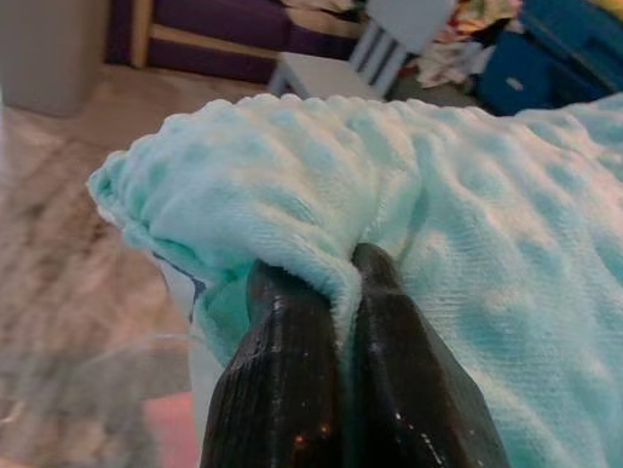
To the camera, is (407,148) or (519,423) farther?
(407,148)

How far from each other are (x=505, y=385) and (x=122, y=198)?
99 mm

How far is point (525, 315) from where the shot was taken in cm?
10.0

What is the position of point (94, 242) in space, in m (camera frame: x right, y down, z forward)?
(-0.512, 0.020, 1.152)

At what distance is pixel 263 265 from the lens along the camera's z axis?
0.294 ft

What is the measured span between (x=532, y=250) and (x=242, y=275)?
6.5 centimetres

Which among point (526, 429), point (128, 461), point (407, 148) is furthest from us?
point (128, 461)

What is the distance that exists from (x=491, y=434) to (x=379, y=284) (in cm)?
2.7

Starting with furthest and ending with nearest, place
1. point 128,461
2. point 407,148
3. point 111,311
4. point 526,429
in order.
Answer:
1. point 111,311
2. point 128,461
3. point 407,148
4. point 526,429

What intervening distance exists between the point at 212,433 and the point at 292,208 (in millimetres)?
45

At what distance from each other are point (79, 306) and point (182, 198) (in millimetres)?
1025

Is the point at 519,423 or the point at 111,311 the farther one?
the point at 111,311

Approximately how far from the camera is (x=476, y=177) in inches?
5.07

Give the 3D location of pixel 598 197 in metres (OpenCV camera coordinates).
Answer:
(0.074, -0.009, 0.129)

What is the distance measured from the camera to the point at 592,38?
1103 millimetres

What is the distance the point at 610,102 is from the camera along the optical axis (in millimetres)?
205

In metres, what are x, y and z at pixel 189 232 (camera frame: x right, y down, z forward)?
(-0.026, 0.000, 0.106)

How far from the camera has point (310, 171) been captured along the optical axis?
0.361 feet

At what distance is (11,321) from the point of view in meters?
0.944

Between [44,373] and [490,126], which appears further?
[44,373]

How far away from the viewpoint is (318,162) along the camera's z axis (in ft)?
0.369

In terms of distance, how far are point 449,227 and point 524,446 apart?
0.048m

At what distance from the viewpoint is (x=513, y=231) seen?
11.5cm
